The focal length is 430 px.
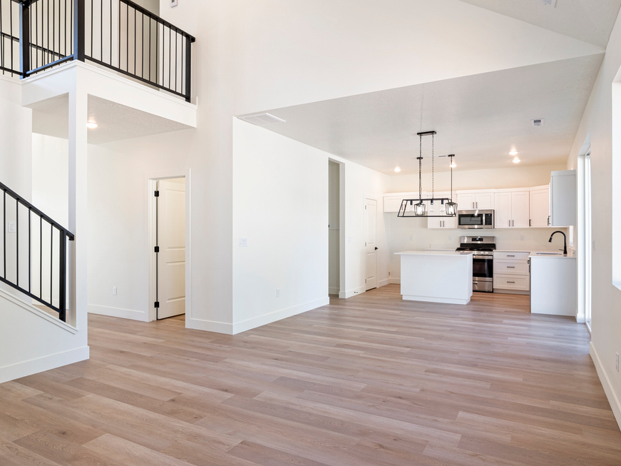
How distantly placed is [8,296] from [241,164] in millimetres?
2807

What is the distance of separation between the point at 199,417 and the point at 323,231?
4692 mm

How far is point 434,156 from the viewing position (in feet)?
25.2

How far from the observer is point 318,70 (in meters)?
4.57

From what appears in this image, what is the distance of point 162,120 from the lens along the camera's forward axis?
16.8 ft

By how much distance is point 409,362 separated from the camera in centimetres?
407

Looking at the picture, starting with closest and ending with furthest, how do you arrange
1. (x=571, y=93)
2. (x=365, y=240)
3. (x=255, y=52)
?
(x=571, y=93)
(x=255, y=52)
(x=365, y=240)

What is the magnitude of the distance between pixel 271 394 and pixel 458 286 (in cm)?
496

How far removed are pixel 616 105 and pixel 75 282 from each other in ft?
15.3

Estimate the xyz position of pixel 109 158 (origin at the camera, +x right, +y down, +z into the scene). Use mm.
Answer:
(-2953, -1089, 6237)

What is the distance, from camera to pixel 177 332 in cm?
532

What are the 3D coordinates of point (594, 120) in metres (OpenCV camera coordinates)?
(2.60, -1.02, 3.92)

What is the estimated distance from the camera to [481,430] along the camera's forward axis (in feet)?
8.73

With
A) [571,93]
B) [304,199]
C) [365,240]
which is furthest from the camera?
[365,240]

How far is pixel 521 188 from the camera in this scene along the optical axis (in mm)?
8686

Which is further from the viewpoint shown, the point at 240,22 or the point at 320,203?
the point at 320,203

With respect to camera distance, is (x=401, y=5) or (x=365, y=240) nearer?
(x=401, y=5)

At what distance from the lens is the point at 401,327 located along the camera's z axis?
552 centimetres

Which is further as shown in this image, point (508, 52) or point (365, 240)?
point (365, 240)

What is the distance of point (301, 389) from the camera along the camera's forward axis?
3370mm

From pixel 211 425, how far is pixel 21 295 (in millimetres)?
3553

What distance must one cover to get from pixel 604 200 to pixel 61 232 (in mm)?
4666

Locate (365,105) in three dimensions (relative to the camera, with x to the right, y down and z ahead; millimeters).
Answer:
(599, -1396, 4672)
